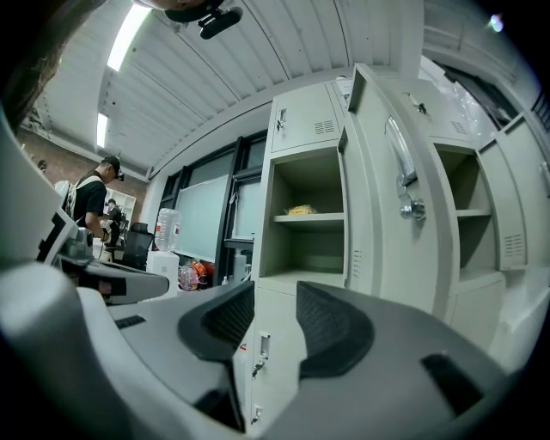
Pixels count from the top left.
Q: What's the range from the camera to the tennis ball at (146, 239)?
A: Not in the image
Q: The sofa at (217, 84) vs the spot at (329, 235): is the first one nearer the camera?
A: Sofa not found
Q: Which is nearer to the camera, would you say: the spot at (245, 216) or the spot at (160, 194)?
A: The spot at (245, 216)
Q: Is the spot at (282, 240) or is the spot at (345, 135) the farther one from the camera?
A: The spot at (282, 240)
